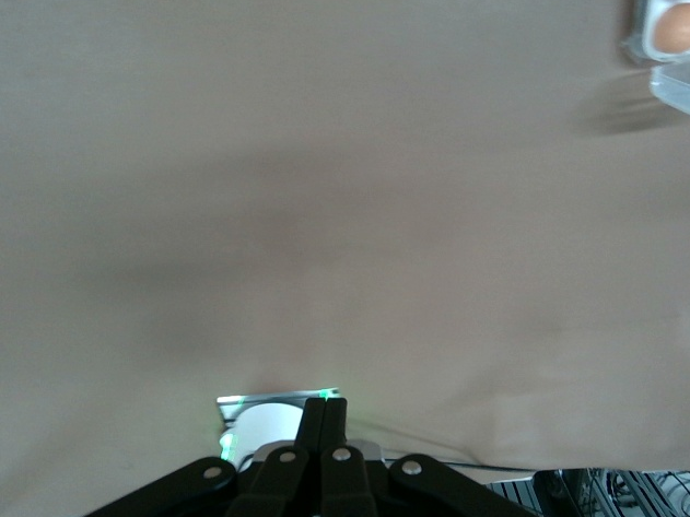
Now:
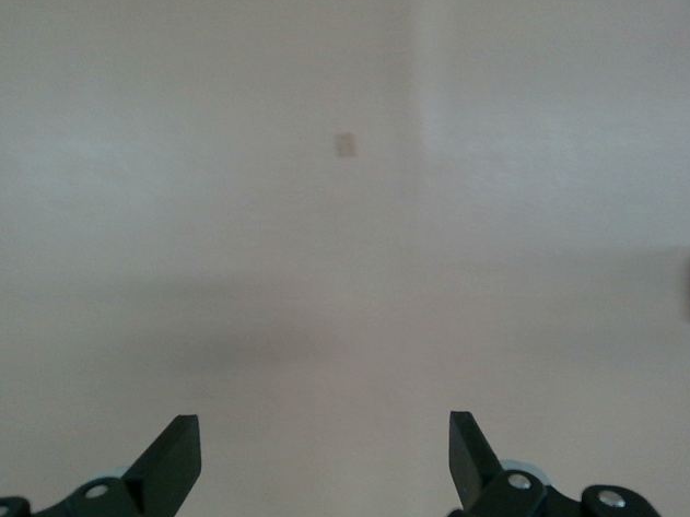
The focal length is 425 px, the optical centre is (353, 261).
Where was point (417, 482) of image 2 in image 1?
[318, 297]
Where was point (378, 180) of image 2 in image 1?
out of view
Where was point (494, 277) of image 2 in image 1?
[361, 44]
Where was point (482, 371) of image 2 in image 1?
[366, 168]
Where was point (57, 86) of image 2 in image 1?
out of view
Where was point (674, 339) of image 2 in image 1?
[596, 96]
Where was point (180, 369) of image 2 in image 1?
[33, 217]
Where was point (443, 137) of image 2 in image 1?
out of view
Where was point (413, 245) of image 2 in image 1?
[248, 14]
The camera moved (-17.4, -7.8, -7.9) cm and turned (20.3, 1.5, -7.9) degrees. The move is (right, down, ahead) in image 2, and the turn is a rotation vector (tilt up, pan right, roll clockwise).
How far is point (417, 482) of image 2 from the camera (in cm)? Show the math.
Match in image 1: (318, 297)
Lens distortion: small
With the camera's turn undone = (318, 297) rotated by (-20.3, -1.5, 7.9) degrees = (286, 453)
Disparity in x = 286 − 417 = -131 px
Pixels from centre = 286 − 353 = -67 px
Depth = (focal length × move right − pixels from centre × move ahead) / disparity = (425 × (-17.4) − (-67) × (-7.9)) / (-131) = (-7395 − 529.3) / (-131) = -7924.3 / (-131) = 60.5 cm
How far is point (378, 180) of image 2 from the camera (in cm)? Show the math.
Match in image 1: out of view, so can't triangulate
Depth by eye ≈ 55.4 cm
